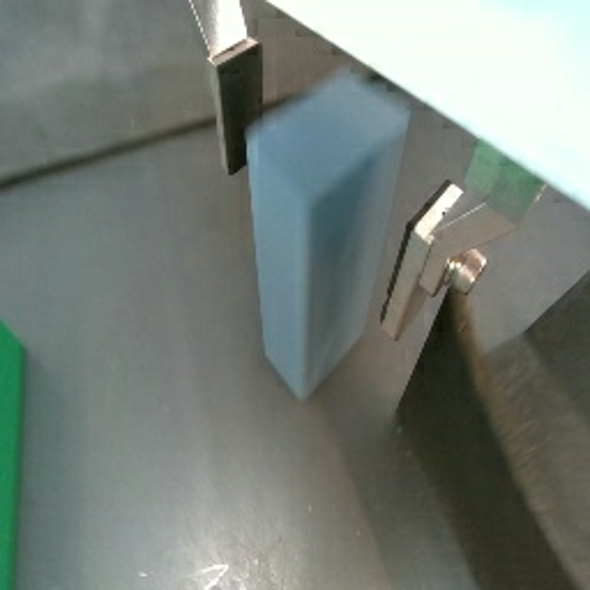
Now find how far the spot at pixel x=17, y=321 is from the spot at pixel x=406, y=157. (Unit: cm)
27
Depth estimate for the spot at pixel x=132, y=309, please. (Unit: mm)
209
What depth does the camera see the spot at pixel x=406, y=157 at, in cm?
27
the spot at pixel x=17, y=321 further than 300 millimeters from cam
No
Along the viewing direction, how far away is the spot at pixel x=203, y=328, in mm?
203
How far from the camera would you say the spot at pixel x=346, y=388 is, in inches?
7
